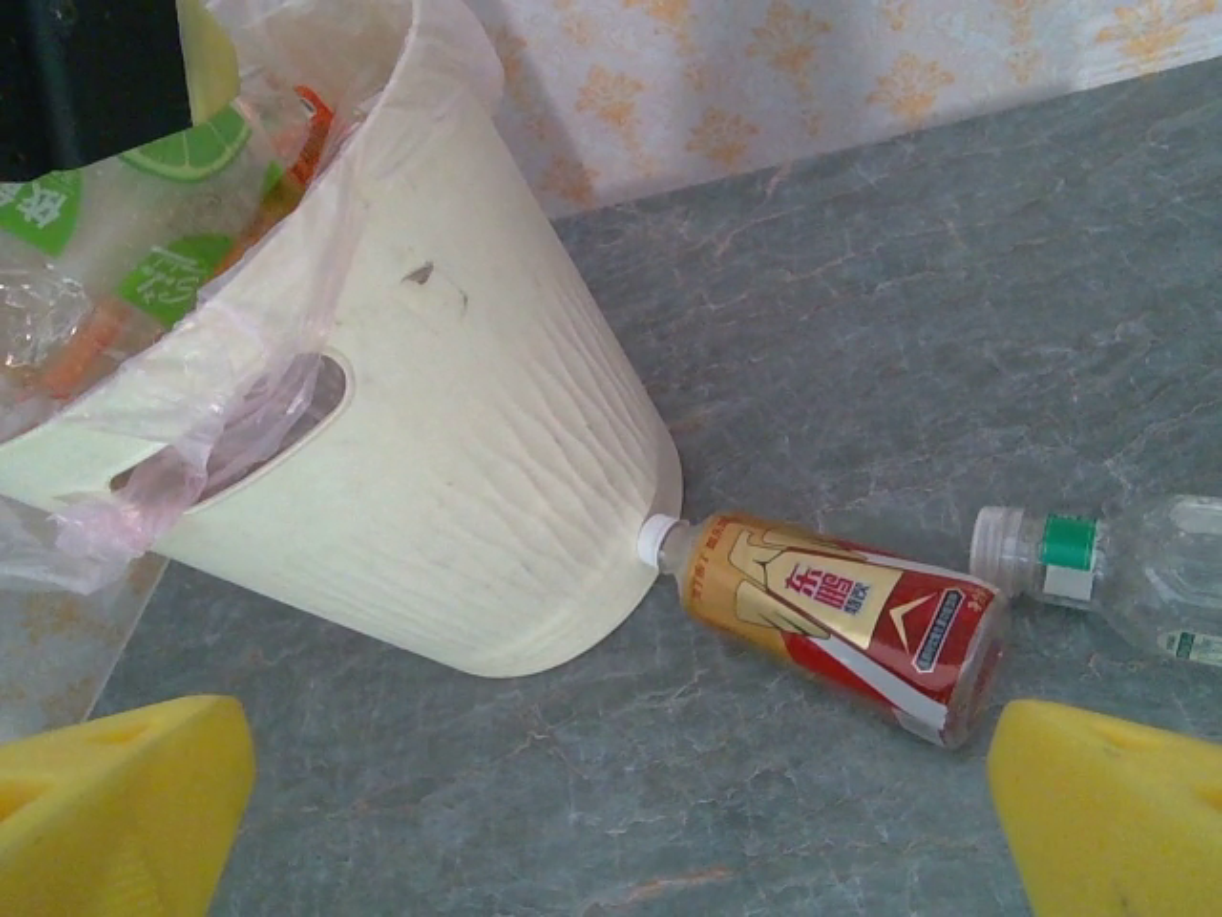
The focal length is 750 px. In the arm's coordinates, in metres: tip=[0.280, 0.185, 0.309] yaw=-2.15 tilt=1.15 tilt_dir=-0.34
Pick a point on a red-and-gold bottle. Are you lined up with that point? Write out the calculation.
Red-and-gold bottle: at (841, 612)
Where the gripper would land if lowered straight down: below the image
Gap right in the image: about -0.007 m
Gap up in the image: about 0.110 m
Image right, in the arm's axes = (cos(yaw), sin(yaw)) = (cos(-2.15), sin(-2.15)) = (-0.547, -0.837)
Image up, in the arm's axes = (-sin(yaw), cos(yaw)) = (0.837, -0.547)
Move = gap right * image right + gap up * image up = -0.007 * (-0.547, -0.837) + 0.110 * (0.837, -0.547) = (0.096, -0.054) m
New position = tip + move = (0.280, 0.185) + (0.096, -0.054) = (0.376, 0.131) m
Length of the move = sqrt(0.096^2 + (-0.054)^2) = 0.110 m
Lined up (within 0.02 m)? 0.110 >= 0.02, so no
